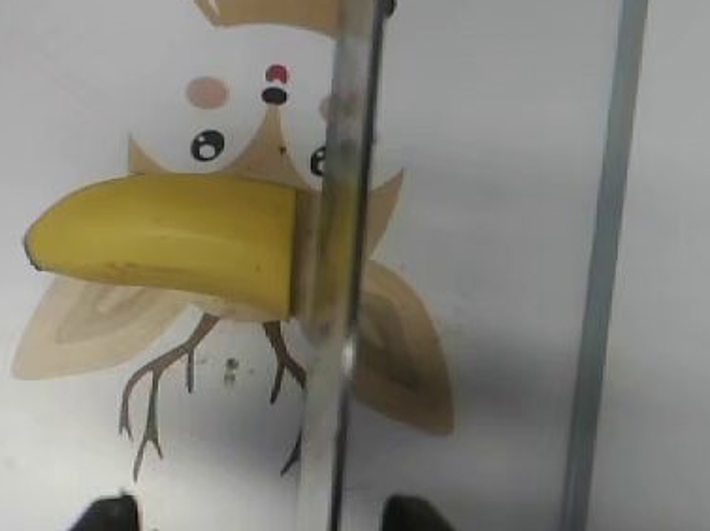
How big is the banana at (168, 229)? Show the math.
True size ~ 7.1 cm
Opposite edges: (54, 207), (292, 254)
Size in pixels = sqrt((292 - 54)**2 + (254 - 207)**2) = 243 px
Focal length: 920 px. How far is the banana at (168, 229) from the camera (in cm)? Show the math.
Distance from the camera = focal length * true size / size in pixels = 920 * 7.1 / 243 = 26.9 cm
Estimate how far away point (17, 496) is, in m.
0.289
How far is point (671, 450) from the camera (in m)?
0.289
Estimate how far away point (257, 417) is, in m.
0.287
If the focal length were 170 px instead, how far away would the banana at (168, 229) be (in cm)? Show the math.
Distance from the camera = focal length * true size / size in pixels = 170 * 7.1 / 243 = 5.0 cm
